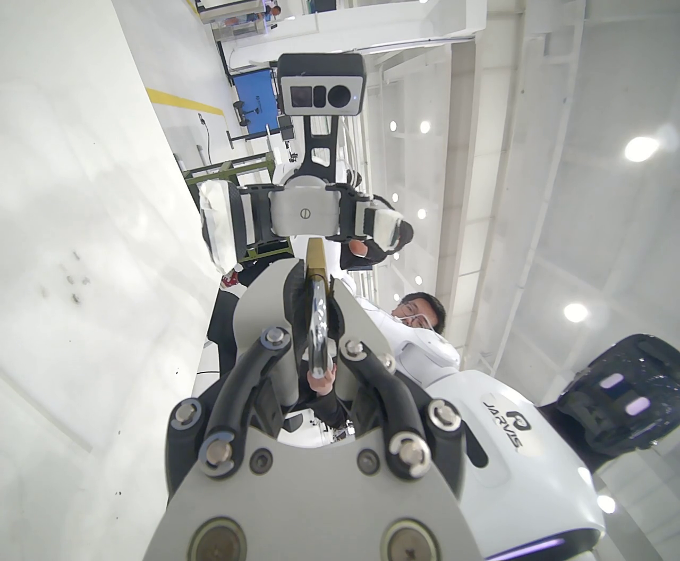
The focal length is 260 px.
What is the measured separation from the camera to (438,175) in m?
4.371

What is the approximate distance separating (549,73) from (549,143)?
2.458 ft

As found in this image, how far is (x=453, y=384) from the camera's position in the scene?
43.6cm

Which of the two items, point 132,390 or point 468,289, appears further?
point 468,289

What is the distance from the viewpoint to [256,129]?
4.807 metres

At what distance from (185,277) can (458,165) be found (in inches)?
183.05

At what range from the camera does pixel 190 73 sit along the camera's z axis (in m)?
2.781

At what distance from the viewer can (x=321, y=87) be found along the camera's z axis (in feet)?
0.626

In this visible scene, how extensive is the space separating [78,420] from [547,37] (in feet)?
14.553

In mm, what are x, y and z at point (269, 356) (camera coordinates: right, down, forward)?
(-18, 25, 86)

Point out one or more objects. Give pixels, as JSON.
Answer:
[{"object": "silver shackle", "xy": [319, 319]}]

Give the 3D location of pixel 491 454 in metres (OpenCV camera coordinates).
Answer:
(0.231, 0.234, 0.332)

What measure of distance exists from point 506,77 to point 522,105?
43.9 cm

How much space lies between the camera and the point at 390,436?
0.064 metres

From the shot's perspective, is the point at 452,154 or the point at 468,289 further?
the point at 468,289

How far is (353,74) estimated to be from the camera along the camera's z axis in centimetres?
18.3

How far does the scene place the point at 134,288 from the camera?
1.074 feet
